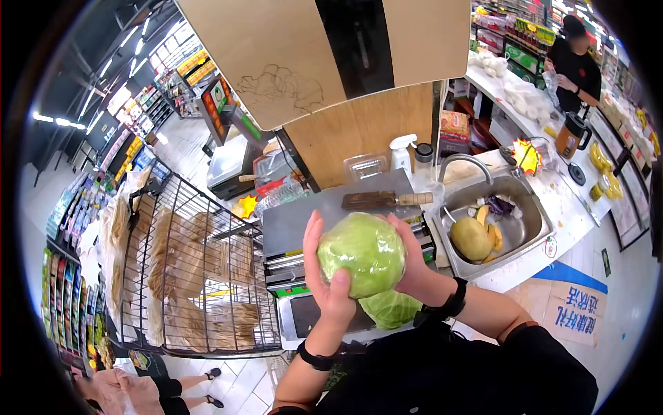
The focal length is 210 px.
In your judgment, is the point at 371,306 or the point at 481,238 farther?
the point at 481,238

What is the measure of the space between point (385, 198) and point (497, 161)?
68.6cm

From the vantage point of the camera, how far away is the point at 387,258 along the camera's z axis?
24.3 centimetres

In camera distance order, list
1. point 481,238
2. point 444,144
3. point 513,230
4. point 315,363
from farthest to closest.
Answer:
point 444,144
point 513,230
point 481,238
point 315,363

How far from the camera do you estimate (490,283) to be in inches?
22.54

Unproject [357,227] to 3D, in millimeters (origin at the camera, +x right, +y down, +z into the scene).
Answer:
(18, 23, 262)

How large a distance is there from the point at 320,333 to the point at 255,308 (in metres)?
0.705

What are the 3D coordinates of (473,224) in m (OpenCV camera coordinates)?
(0.514, 0.061, 0.717)

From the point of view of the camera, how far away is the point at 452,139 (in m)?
1.359

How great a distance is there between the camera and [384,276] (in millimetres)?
241

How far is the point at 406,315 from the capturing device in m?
0.400

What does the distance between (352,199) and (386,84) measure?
0.349m

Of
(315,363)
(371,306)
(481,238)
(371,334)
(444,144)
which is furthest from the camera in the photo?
(444,144)

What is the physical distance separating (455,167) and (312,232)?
0.810 metres

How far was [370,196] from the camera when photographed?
0.620m

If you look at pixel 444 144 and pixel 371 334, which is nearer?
pixel 371 334

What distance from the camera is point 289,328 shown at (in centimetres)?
55.8

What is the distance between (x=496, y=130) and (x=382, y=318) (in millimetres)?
1612

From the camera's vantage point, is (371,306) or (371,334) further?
(371,334)

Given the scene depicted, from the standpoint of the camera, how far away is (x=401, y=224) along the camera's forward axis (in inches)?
11.07

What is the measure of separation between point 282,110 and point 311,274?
1.005 ft

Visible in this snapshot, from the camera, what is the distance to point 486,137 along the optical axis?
154.2cm

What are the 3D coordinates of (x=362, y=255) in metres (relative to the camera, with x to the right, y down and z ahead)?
(0.023, 0.052, 0.237)
